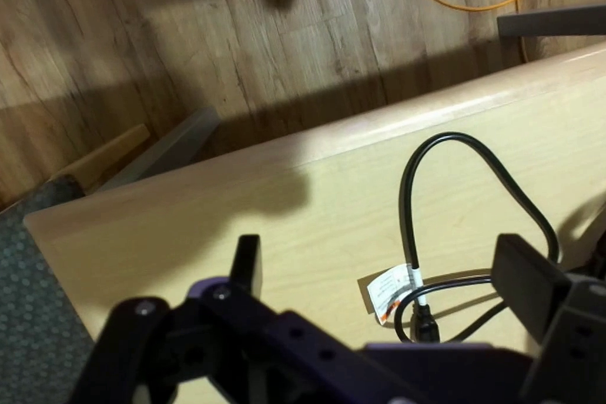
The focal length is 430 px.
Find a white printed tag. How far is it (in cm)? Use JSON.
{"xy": [389, 287], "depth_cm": 44.8}
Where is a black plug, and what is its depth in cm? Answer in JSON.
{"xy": [424, 322], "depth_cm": 44.9}
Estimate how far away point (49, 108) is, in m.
1.191
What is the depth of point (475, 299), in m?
0.456
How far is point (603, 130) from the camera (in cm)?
39.5
